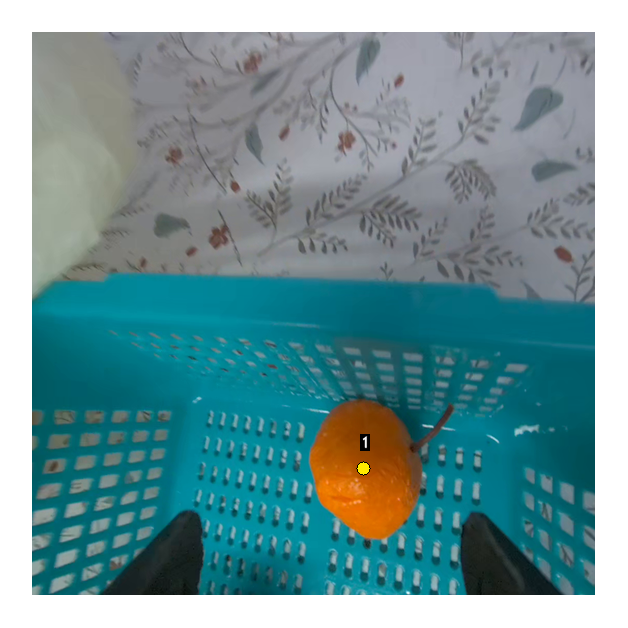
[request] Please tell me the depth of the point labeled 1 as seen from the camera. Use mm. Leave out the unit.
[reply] 144
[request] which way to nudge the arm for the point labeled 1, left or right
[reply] right
